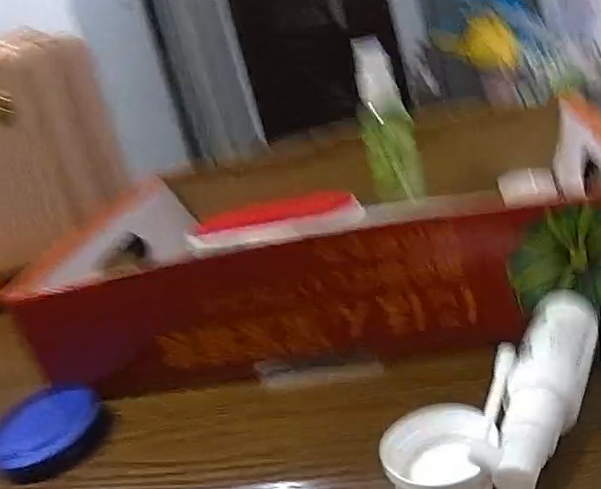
Measured from the camera, is pixel (489, 5) farther than pixel (540, 160)?
[1] No [2] Yes
-> 2
Tell me the distance from the viewpoint to pixel (157, 10).
[1] 558 cm [2] 369 cm
-> 2
I'd like to know which is nearer the camera: pixel (22, 376) or pixel (122, 106).
[1] pixel (122, 106) [2] pixel (22, 376)
-> 2
I wonder if pixel (561, 136) is further away from the camera than pixel (294, 51).
[1] No [2] Yes
-> 1
Please give distance of pixel (22, 376) from pixel (157, 10).
[1] 701 cm [2] 368 cm [3] 1335 cm
-> 2
I want to know how far pixel (489, 5) is from pixel (540, 160).
[1] 140 cm [2] 222 cm
-> 2
How far are pixel (561, 136) and pixel (294, 51) from each other?
[1] 864 cm [2] 451 cm [3] 1659 cm
-> 2
